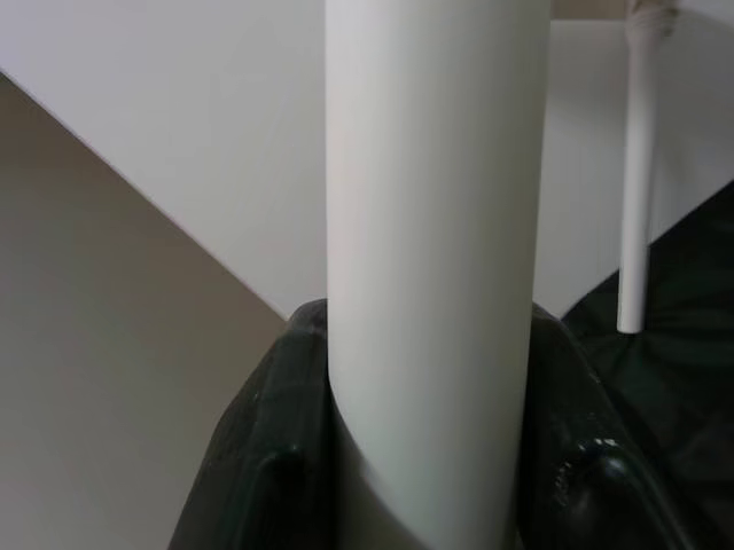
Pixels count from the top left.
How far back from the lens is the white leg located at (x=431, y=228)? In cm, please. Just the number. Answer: 5.7
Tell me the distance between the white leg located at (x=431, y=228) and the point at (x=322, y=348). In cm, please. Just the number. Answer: 2.5
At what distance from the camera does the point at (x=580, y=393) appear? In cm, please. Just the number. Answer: 6.1
